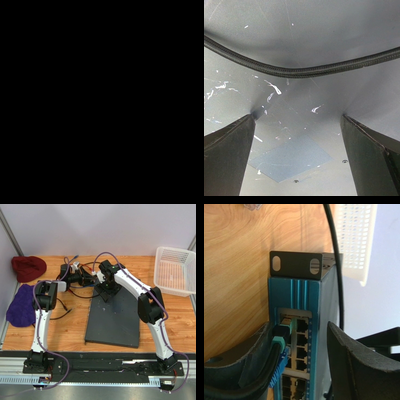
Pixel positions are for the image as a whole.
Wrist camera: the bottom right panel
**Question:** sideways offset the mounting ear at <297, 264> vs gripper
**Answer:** left by 3 mm

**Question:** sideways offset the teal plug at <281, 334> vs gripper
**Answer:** left by 15 mm

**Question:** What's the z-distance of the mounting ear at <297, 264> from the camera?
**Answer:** 134 mm

